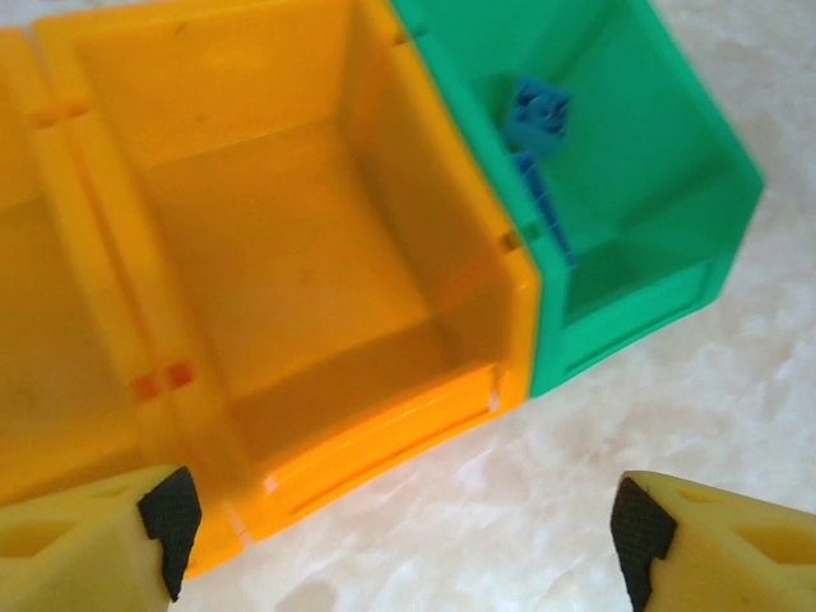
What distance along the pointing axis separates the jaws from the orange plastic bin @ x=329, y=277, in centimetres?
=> 14.8 cm
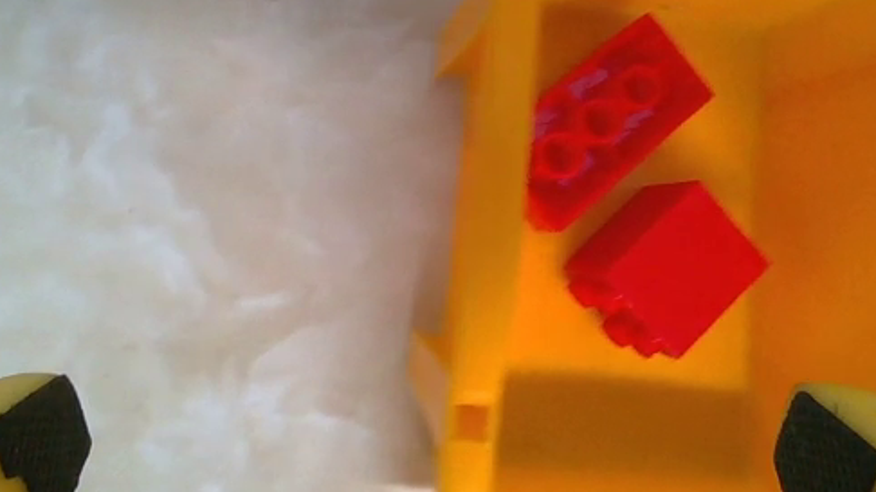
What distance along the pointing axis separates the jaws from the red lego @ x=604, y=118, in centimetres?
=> 12.0 cm
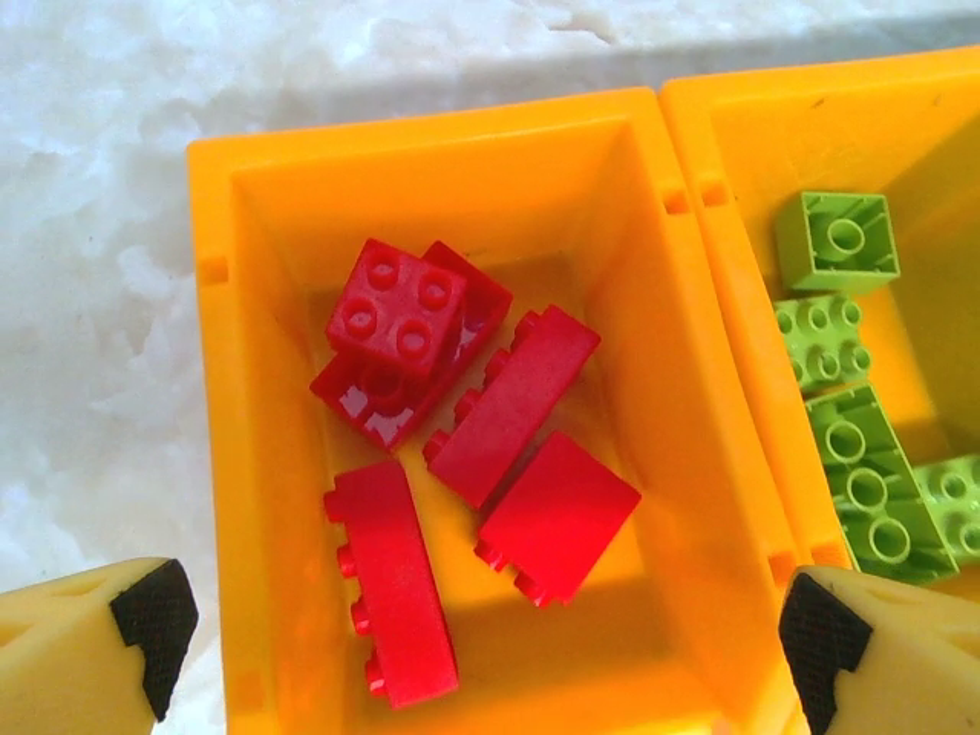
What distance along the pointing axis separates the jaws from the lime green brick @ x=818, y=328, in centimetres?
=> 11.8 cm
